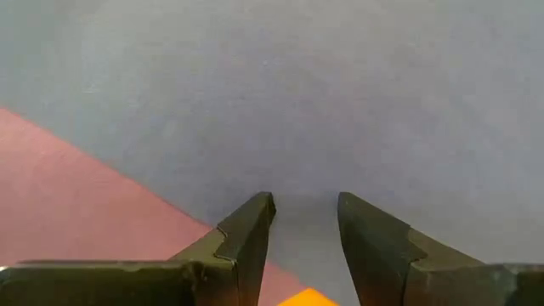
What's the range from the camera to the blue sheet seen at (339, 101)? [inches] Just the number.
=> 4.0
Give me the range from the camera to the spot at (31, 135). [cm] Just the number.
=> 9.3
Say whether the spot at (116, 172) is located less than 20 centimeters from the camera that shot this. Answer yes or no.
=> Yes.
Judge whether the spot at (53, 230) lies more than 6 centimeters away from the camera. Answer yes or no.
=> Yes.
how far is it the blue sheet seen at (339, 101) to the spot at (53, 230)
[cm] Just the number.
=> 11.7
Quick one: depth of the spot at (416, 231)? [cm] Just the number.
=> 7.1
